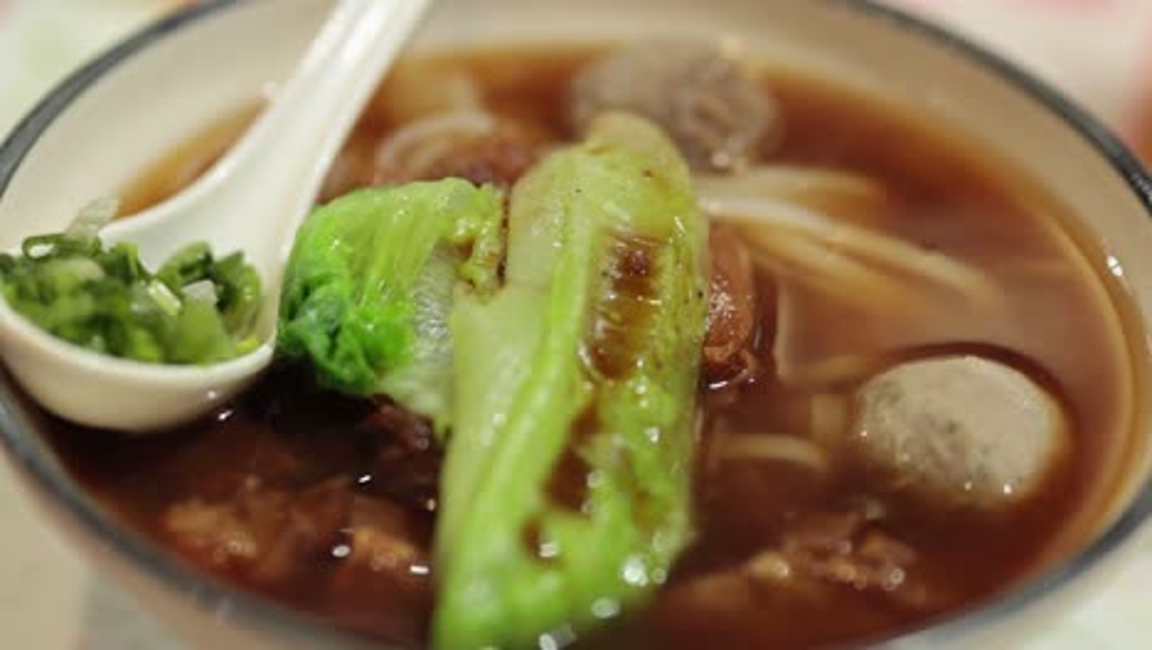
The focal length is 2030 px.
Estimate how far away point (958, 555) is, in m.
0.313
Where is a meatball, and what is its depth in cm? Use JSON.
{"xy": [961, 429], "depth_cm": 31.9}
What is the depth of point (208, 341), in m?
0.312
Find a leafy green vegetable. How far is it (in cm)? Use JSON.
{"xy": [390, 286], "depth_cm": 32.1}
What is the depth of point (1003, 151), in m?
0.395
